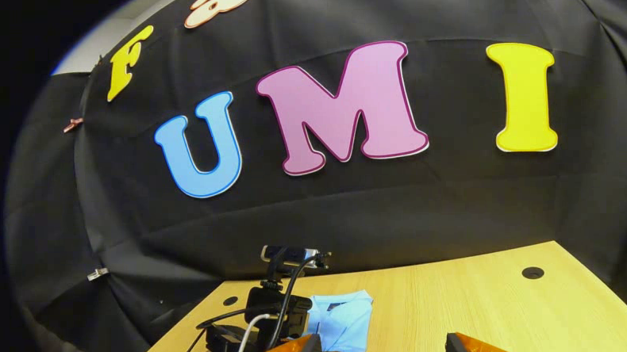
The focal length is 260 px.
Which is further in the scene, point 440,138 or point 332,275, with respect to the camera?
point 332,275

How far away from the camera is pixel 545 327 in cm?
20.4

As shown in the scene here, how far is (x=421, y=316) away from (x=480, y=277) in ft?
0.616

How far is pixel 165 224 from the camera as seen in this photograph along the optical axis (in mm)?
764

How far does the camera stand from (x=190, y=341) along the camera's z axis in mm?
515

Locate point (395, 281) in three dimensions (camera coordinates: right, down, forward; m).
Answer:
(0.197, 0.296, 0.553)

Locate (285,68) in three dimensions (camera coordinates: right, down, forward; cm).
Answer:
(-7.8, -28.0, 53.7)

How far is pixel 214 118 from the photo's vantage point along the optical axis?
615mm

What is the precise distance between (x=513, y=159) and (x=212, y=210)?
80.5 centimetres

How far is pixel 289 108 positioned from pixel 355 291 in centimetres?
52.1

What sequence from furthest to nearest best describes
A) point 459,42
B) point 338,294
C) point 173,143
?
1. point 173,143
2. point 338,294
3. point 459,42

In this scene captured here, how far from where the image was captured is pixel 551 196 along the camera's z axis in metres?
0.427

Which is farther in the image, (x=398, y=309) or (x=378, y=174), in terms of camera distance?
(x=378, y=174)

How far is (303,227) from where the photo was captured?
0.646m

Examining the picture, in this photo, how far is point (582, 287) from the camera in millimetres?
229

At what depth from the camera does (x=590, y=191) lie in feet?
1.203

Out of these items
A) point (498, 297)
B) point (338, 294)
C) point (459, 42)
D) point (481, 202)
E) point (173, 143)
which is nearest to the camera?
point (498, 297)

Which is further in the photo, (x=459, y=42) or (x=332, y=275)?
(x=332, y=275)

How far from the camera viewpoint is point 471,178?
1.611 ft

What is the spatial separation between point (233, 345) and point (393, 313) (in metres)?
0.341

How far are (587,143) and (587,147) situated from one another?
0.040ft

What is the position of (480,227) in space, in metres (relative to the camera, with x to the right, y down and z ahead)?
(0.406, 0.130, 0.514)

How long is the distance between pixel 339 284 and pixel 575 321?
58.3 cm
